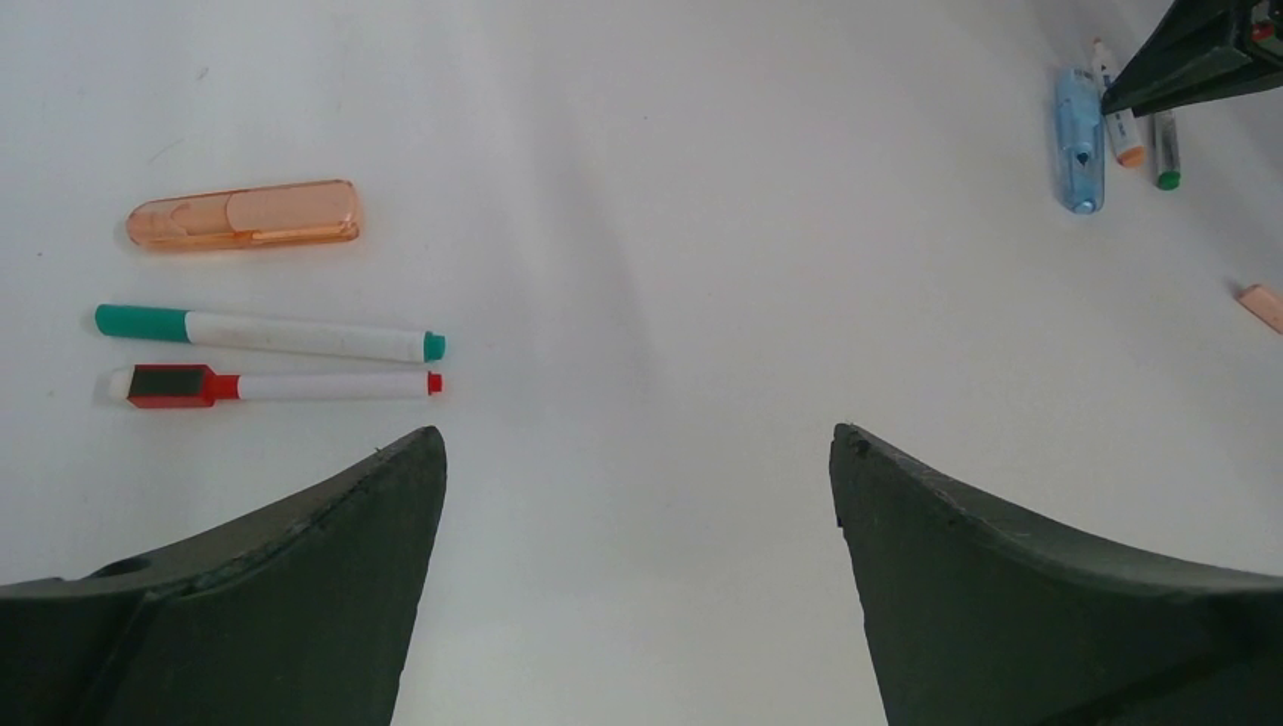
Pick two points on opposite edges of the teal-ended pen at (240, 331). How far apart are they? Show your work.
Physical size ~ 12.4 cm
Edge pixels: (95, 318), (443, 350)
Size in the image = sqrt((443 - 95)**2 + (350 - 318)**2) = 349 px
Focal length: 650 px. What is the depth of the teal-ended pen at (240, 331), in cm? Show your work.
Depth = focal length * physical size / size in the image = 650 * 12.4 / 349 = 23.1 cm
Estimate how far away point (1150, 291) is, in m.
0.352
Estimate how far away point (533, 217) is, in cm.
29.6
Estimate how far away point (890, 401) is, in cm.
29.1
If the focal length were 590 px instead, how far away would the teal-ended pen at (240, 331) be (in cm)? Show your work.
Depth = focal length * physical size / size in the image = 590 * 12.4 / 349 = 21.0 cm
